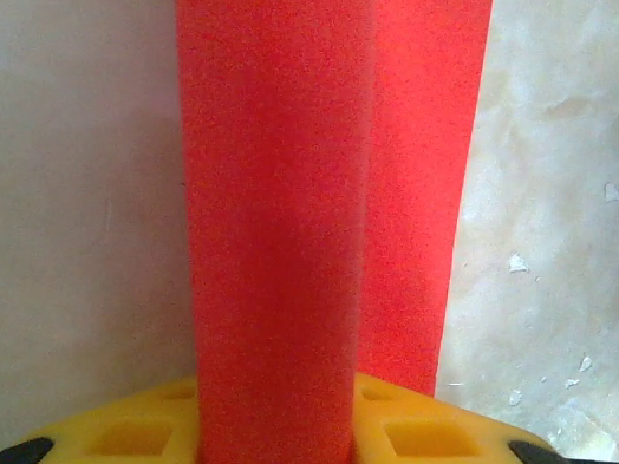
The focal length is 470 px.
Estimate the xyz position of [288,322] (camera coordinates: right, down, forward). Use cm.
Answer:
(-0.3, 1.1, 5.9)

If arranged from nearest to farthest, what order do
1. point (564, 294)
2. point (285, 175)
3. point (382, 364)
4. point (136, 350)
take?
point (285, 175) → point (136, 350) → point (382, 364) → point (564, 294)

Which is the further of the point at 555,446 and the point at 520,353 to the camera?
the point at 555,446

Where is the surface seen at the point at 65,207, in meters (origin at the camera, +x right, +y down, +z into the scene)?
(-0.037, -0.004, 0.067)

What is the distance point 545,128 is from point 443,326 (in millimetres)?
62

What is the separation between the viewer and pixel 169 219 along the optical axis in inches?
3.04

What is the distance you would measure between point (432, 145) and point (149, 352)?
7.5 cm

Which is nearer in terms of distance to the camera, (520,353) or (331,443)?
(331,443)

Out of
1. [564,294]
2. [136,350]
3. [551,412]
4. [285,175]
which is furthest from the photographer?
[551,412]

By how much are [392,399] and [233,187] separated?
4.7cm

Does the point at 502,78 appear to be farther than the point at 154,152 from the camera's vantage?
Yes

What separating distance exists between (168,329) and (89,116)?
39 millimetres

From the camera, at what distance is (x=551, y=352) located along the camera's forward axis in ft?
0.573

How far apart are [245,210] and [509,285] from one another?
115mm

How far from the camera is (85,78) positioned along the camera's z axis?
0.210 feet

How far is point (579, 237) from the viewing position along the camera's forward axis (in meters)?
0.163

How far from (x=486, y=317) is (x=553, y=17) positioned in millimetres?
84

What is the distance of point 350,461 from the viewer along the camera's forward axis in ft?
0.226

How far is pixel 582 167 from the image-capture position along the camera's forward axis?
151 mm

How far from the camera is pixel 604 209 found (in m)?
0.167

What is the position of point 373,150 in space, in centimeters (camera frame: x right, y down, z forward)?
(1.3, -1.7, 9.8)

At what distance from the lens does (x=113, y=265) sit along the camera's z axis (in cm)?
7.4

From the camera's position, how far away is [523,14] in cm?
11.5
